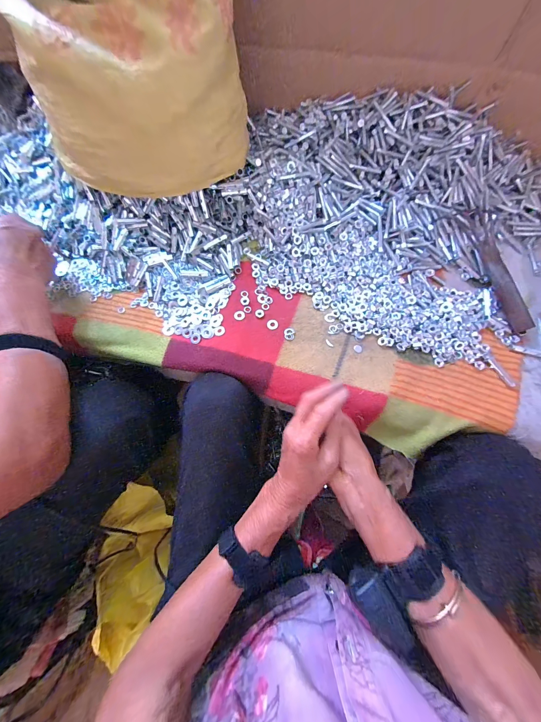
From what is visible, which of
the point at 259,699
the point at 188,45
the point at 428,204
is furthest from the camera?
the point at 428,204

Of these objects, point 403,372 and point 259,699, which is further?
point 403,372

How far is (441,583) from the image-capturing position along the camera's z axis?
26.0cm

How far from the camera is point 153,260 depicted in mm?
461

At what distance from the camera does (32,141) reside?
48.7 centimetres

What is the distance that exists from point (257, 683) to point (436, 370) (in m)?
0.412

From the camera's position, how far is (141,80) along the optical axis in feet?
1.083

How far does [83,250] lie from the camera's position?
49.0cm

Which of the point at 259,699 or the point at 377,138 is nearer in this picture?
the point at 259,699

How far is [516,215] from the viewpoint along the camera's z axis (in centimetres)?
46.2

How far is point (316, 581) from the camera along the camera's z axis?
34.0cm

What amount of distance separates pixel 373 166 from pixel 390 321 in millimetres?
280

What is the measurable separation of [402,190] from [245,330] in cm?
34.7

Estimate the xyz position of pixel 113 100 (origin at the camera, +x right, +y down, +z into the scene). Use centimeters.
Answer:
(-19.8, -32.9, 34.0)

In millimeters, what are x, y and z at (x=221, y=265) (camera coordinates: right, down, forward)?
(-84, -165, 464)

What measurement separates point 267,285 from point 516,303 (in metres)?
0.379

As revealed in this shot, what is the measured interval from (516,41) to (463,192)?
0.659 feet

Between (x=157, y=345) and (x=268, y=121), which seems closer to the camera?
(x=157, y=345)

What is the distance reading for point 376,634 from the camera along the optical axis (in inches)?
10.88

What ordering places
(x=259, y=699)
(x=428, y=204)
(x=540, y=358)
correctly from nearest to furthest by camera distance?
(x=259, y=699), (x=540, y=358), (x=428, y=204)

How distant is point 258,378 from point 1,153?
2.150 feet

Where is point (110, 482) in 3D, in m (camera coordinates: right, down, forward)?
(-0.305, 0.232, 0.514)

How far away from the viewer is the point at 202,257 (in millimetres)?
462
